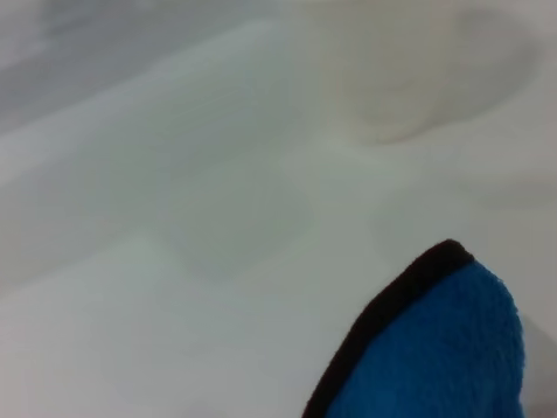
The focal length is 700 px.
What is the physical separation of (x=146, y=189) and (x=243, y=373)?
109 mm

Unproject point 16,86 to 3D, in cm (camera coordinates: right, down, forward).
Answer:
(-15.5, -7.3, 41.6)

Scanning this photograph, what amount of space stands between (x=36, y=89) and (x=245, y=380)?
239 mm

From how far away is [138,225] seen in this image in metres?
0.315

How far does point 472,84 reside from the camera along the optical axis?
0.311m

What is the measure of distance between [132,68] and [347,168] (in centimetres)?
15.3

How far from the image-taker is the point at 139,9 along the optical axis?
42.4 cm

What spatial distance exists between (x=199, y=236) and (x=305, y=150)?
0.200 feet

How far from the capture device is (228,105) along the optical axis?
0.345 m

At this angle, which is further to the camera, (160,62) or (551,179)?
(160,62)

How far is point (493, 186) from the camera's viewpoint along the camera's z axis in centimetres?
27.7

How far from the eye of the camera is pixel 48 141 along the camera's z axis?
374mm

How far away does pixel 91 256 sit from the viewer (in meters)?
0.314

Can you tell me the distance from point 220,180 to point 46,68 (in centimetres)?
17.0

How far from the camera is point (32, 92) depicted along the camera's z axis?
40.8 centimetres

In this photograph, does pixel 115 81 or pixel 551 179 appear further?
pixel 115 81

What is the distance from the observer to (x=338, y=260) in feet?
0.902

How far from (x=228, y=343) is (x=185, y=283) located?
0.036m

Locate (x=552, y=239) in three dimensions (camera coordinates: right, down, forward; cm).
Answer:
(9.8, 1.1, 25.9)

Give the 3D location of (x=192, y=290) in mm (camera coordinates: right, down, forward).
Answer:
(-35, 33, 284)
